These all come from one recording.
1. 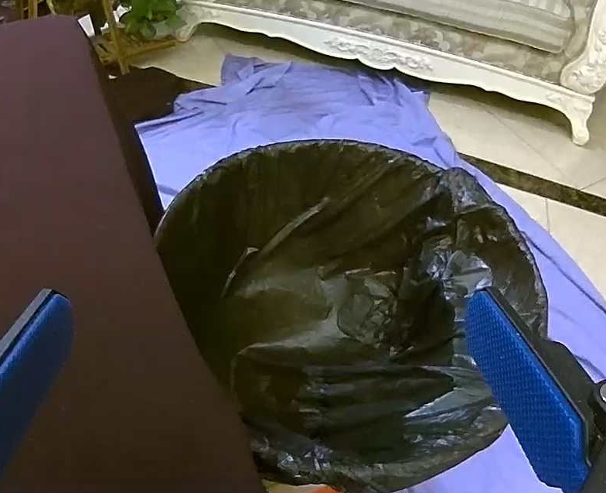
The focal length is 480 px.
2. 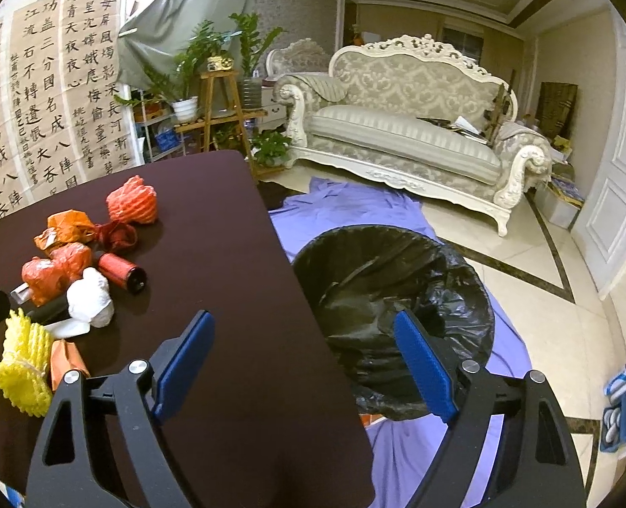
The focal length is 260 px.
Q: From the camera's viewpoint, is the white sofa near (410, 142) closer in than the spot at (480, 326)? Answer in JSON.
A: {"value": false}
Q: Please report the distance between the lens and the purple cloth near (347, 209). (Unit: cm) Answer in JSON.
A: {"value_cm": 143.5}
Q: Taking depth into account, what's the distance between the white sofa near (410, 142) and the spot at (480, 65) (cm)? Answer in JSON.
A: {"value_cm": 446.0}
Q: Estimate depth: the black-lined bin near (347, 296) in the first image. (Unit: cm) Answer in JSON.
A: {"value_cm": 44.1}
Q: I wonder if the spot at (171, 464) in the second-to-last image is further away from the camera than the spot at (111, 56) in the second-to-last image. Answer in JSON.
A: {"value": false}
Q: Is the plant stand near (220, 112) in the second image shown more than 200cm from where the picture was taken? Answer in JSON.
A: {"value": false}
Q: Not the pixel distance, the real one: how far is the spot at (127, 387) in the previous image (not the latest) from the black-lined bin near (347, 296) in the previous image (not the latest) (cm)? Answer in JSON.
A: {"value_cm": 29.7}
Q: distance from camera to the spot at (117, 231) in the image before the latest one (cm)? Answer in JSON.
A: {"value_cm": 21.3}
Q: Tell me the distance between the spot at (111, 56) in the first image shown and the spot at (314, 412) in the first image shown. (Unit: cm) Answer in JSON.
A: {"value_cm": 151.6}
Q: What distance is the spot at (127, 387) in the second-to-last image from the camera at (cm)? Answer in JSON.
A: {"value_cm": 16.3}
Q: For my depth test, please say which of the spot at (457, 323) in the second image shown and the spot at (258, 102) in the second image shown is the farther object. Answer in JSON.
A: {"value": "spot at (258, 102) in the second image shown"}
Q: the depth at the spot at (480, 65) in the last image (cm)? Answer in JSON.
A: {"value_cm": 324.4}
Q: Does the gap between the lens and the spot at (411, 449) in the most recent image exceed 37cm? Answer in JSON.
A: {"value": true}
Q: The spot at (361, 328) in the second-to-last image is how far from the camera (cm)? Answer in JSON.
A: {"value_cm": 42.2}
